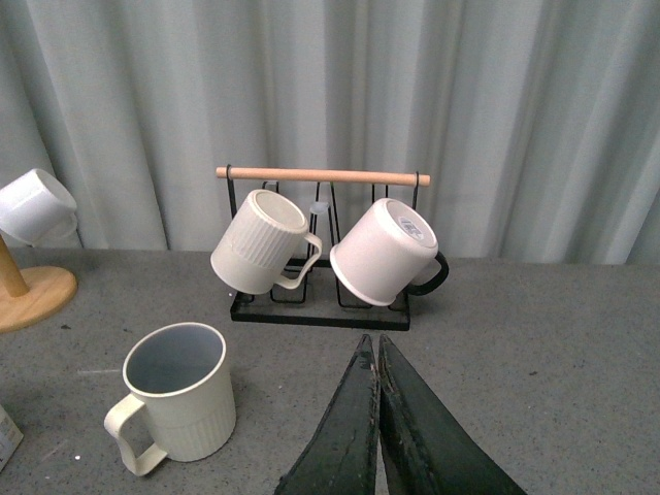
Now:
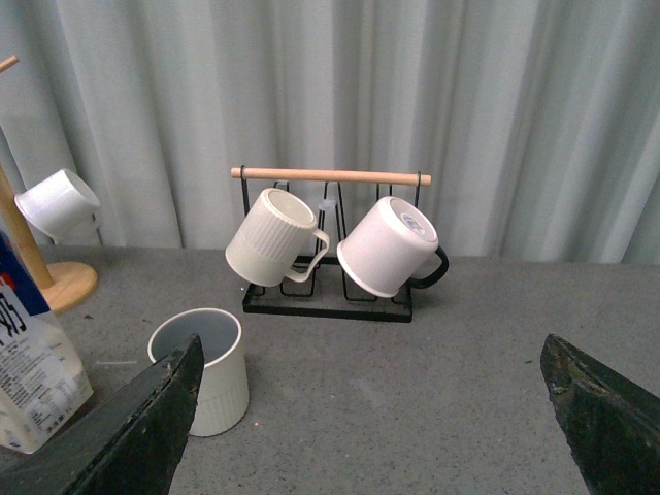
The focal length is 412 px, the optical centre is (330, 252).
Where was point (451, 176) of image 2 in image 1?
[449, 175]
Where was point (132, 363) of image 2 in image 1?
[111, 378]
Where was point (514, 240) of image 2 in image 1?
[514, 241]
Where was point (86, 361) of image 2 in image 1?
[61, 377]
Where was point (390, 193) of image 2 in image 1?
[386, 193]
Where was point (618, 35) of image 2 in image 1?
[628, 25]
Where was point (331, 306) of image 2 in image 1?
[324, 313]
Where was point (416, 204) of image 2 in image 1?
[414, 205]
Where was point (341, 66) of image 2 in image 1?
[334, 58]
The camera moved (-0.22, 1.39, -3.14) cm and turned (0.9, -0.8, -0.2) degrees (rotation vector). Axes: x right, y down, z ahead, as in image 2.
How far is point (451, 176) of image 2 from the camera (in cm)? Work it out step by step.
Same point in image 1: (449, 175)
Lens distortion: small
With the camera's turn undone = (449, 175) rotated by (-0.9, 0.8, 0.2) degrees = (455, 182)
Disparity in y = 182 − 176 = 6 px, too small to triangulate
Estimated depth ≈ 66.3 cm
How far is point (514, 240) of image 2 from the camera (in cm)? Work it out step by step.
Same point in image 1: (514, 241)
Lens distortion: small
With the camera's turn undone = (514, 241) rotated by (-0.9, 0.8, 0.2) degrees = (521, 248)
Disparity in y = 248 − 240 = 8 px, too small to triangulate
Estimated depth ≈ 71.6 cm
